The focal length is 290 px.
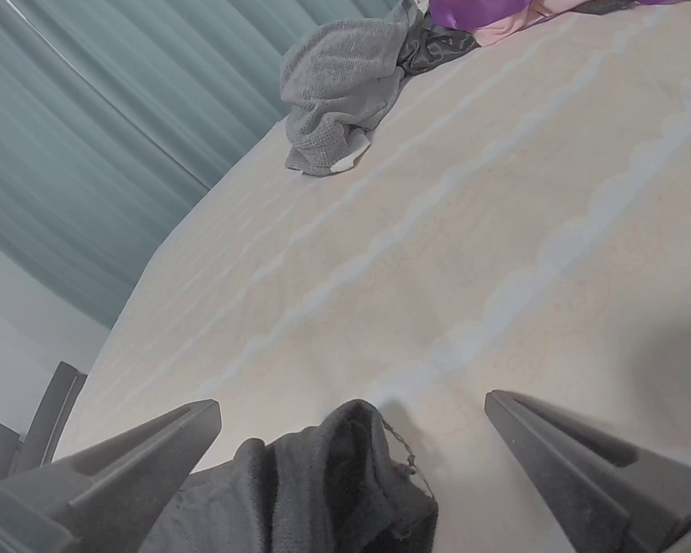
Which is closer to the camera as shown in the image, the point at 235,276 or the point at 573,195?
the point at 573,195

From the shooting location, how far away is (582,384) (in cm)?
6.6

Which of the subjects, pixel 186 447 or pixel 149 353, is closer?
pixel 186 447

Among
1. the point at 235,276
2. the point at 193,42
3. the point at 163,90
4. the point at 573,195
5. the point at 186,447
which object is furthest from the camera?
the point at 163,90

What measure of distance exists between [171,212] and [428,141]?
5.628 ft

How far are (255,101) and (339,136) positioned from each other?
1.279 metres

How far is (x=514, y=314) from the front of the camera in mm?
92

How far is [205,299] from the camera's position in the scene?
310 mm

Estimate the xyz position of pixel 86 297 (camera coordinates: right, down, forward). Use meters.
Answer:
(-1.986, 0.187, 1.779)

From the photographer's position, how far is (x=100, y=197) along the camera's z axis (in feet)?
4.469

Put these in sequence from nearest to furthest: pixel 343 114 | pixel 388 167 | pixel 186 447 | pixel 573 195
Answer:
pixel 186 447, pixel 573 195, pixel 388 167, pixel 343 114

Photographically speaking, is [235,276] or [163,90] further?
[163,90]

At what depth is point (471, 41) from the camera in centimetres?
25.1

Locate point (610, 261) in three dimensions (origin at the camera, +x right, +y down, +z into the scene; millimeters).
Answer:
(88, -4, 76)

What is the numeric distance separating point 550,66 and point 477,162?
112 mm

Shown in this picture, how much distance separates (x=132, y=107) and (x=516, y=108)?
1681mm

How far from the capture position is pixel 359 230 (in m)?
0.183

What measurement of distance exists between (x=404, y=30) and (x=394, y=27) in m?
0.014

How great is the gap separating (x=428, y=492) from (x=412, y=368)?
1.71 inches

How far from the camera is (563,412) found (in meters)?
0.065

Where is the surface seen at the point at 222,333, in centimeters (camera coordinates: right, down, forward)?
(-10.2, 4.8, 23.0)

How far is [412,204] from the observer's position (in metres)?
0.163

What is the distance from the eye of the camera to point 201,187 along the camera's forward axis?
4.757 ft
